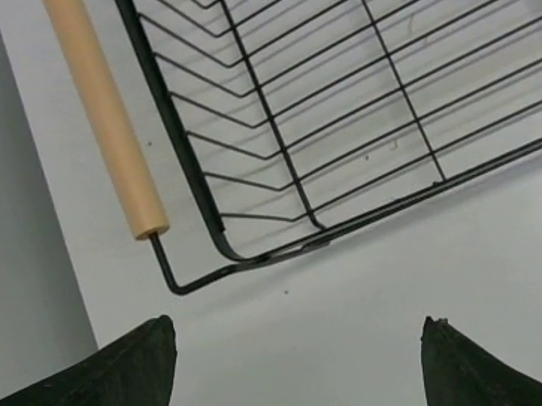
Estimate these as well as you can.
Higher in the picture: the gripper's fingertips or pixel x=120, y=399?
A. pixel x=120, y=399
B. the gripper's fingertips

B

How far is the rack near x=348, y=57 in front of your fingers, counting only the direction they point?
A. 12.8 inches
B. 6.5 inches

A

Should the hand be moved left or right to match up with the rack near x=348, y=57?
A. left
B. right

B

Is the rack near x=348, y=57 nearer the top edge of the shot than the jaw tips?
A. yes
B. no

A

